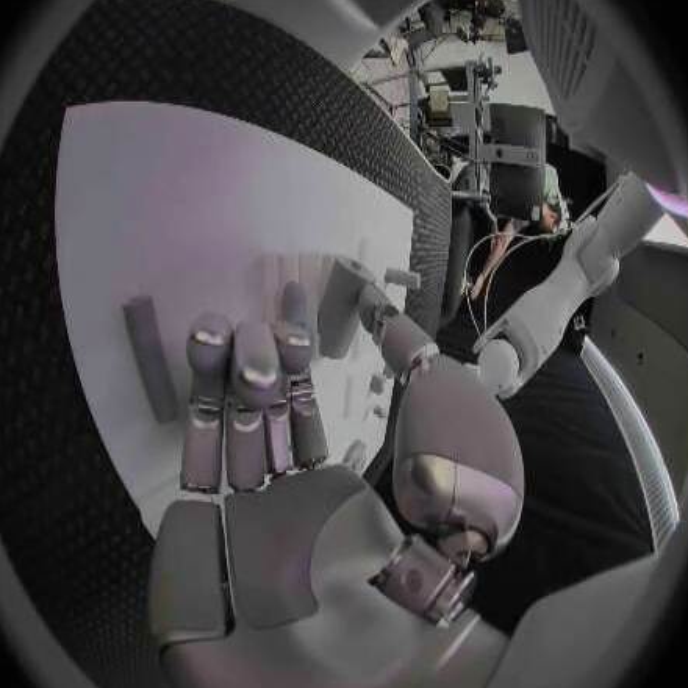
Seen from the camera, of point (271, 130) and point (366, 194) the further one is point (366, 194).
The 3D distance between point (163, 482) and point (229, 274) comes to 12 cm.
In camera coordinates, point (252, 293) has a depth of 12 cm.
